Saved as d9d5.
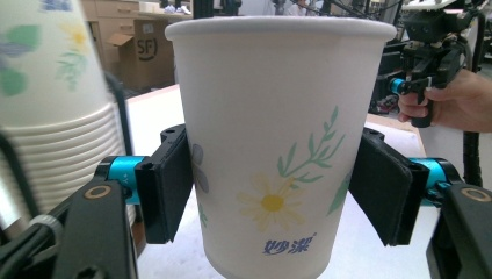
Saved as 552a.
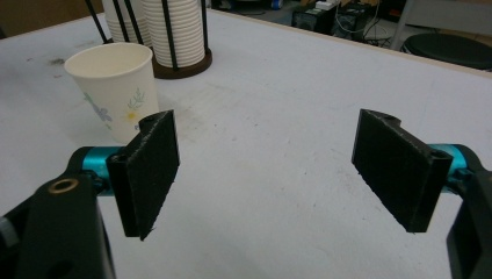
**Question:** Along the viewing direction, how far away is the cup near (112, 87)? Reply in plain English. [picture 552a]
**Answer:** About 20.6 centimeters.

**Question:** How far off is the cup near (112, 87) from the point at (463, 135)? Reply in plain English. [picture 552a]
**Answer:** 34.5 centimeters or so.

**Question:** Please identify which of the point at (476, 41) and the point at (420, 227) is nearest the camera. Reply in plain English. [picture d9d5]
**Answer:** the point at (420, 227)

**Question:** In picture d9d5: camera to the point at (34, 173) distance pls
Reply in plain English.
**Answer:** Maybe 14.2 centimeters.

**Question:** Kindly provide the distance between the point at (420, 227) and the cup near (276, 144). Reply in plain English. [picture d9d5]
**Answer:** Best guess: 26.2 centimeters.

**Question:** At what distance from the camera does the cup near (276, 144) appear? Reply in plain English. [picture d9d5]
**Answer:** Around 6.8 centimeters.

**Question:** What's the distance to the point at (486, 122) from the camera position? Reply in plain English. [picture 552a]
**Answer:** That's 27.8 centimeters.

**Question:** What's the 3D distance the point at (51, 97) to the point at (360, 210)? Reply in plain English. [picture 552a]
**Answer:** Just about 37.8 centimeters.

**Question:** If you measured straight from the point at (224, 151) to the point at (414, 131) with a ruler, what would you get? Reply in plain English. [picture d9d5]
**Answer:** Estimated: 52.5 centimeters.

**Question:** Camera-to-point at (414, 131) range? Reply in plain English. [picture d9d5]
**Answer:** Estimated at 48.1 centimeters.

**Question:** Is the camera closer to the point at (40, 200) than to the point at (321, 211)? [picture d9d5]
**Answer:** No.

